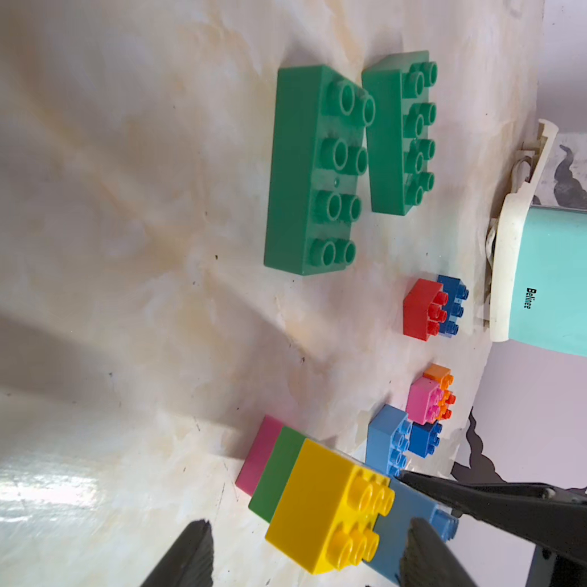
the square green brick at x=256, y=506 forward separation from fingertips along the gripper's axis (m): 0.034
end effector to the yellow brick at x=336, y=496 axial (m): 0.019
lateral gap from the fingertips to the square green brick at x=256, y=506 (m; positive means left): 0.017
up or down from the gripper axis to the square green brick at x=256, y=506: down
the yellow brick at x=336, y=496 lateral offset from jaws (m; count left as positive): -0.010
